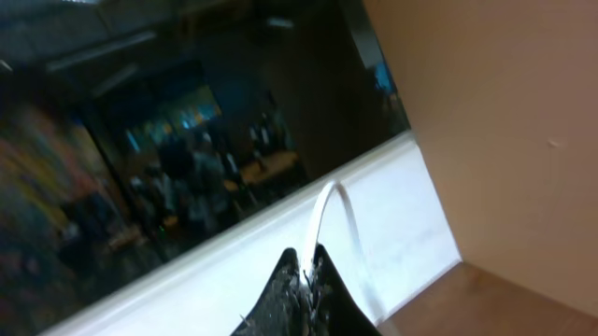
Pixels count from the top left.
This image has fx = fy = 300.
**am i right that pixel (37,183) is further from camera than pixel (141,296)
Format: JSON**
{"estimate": true}

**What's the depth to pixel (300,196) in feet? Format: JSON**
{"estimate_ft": 2.2}

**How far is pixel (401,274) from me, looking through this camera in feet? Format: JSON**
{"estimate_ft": 2.5}

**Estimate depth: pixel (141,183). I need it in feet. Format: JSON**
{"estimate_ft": 7.7}

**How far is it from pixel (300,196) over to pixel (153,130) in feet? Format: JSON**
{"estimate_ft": 6.8}

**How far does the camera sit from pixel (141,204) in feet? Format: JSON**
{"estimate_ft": 7.8}

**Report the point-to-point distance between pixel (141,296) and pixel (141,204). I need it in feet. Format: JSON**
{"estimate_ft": 6.7}

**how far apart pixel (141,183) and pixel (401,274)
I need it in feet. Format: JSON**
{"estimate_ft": 7.1}

